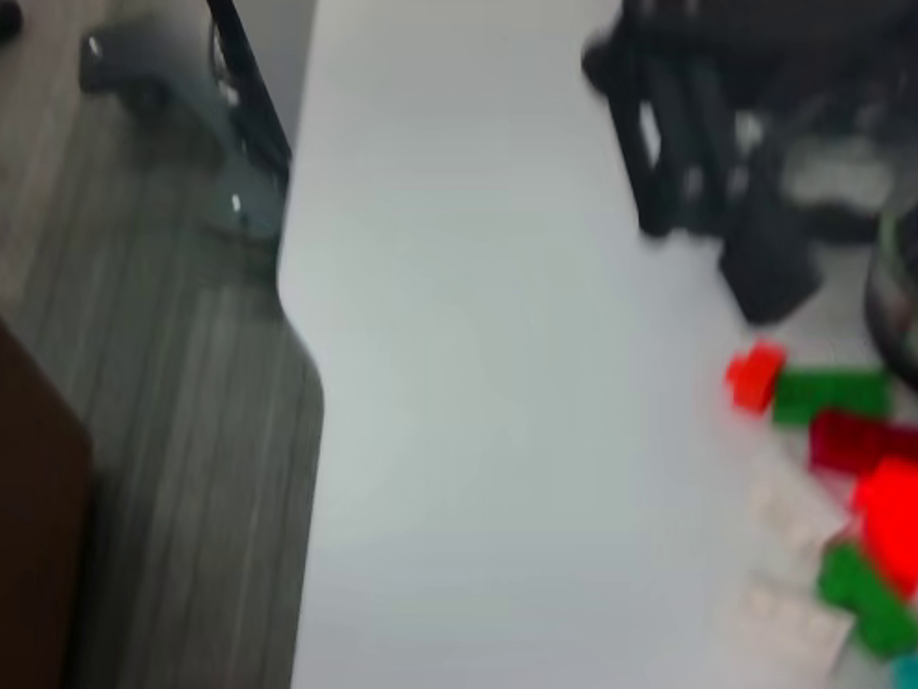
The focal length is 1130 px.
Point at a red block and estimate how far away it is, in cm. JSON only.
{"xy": [753, 373], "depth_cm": 34.4}
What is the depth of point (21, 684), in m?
1.089
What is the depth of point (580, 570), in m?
0.342
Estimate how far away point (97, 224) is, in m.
1.527
